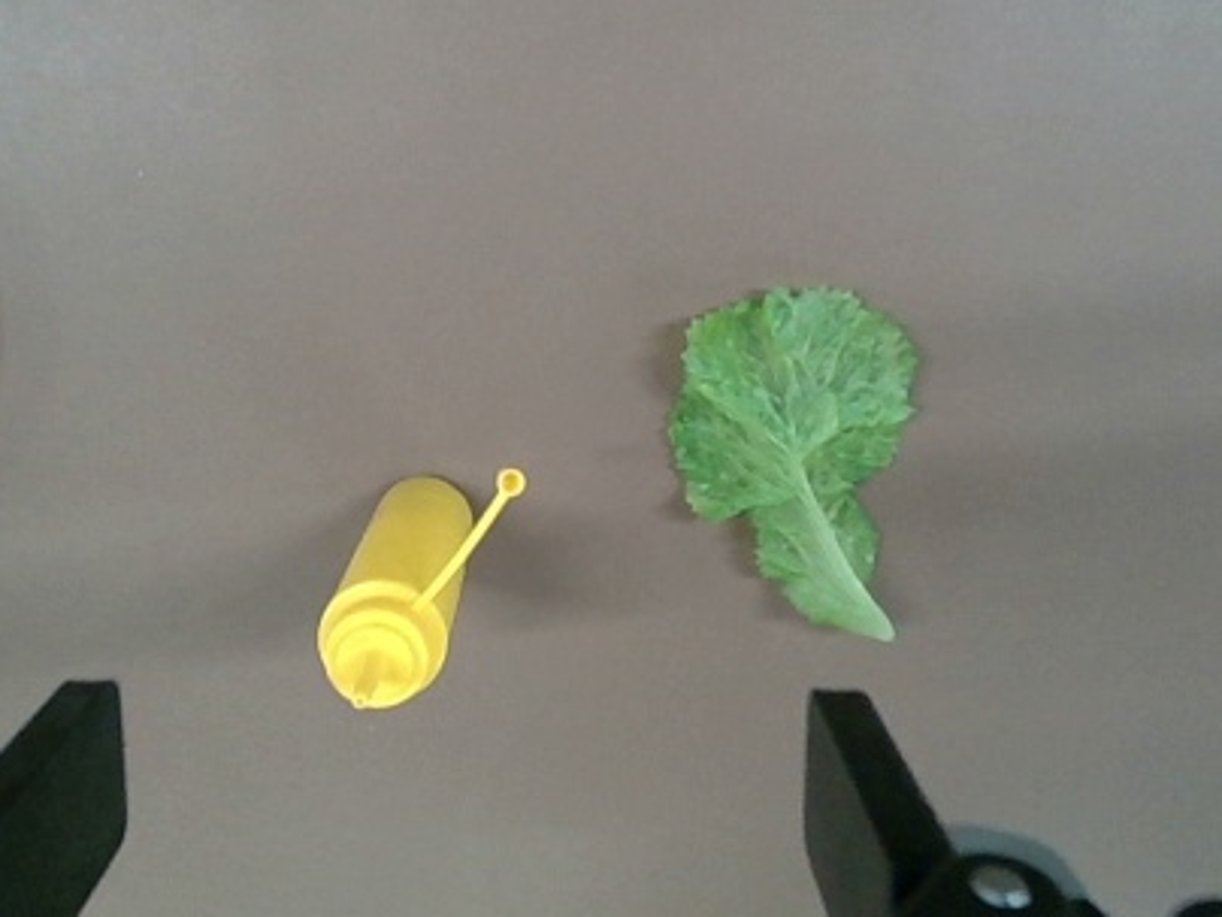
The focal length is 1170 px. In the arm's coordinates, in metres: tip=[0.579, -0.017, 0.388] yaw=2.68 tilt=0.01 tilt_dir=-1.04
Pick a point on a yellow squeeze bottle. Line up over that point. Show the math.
Yellow squeeze bottle: at (394, 606)
Spot straight below the gripper: (528, 327)
Error right in the picture ≈ -0.046 m
Error up in the picture ≈ -0.082 m
Picture right, in the arm's axes = (cos(yaw), sin(yaw)) = (cos(2.68), sin(2.68)) = (-0.895, 0.445)
Picture up, in the arm's axes = (-sin(yaw), cos(yaw)) = (-0.445, -0.895)
Move = error right × picture right + error up × picture up = -0.046 × (-0.895, 0.445) + (-0.082) × (-0.445, -0.895) = (0.078, 0.053) m
New position = tip + move = (0.579, -0.017) + (0.078, 0.053) = (0.657, 0.036) m
Length of the move = √(0.078² + 0.053²) = 0.094 m
Already lined up (within 0.02 m)? 0.094 ≥ 0.02, so no
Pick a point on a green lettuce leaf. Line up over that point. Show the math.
Green lettuce leaf: at (797, 394)
Spot straight below the gripper: (528, 327)
Error right in the picture ≈ 0.124 m
Error up in the picture ≈ -0.031 m
Picture right, in the arm's axes = (cos(yaw), sin(yaw)) = (cos(2.68), sin(2.68)) = (-0.895, 0.445)
Picture up, in the arm's axes = (-sin(yaw), cos(yaw)) = (-0.445, -0.895)
Move = error right × picture right + error up × picture up = 0.124 × (-0.895, 0.445) + (-0.031) × (-0.445, -0.895) = (-0.097, 0.083) m
New position = tip + move = (0.579, -0.017) + (-0.097, 0.083) = (0.482, 0.066) m
Length of the move = √((-0.097)² + 0.083²) = 0.128 m
Already lined up (within 0.02 m)? 0.128 ≥ 0.02, so no
